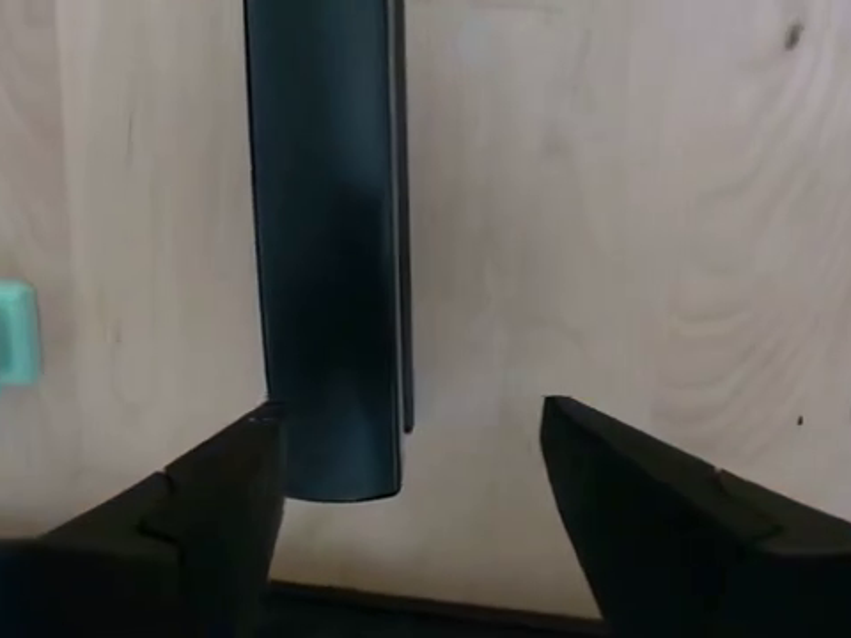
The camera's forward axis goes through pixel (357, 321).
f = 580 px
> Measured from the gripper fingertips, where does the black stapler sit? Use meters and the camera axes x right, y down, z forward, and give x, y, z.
-0.017, -0.038, 0.011
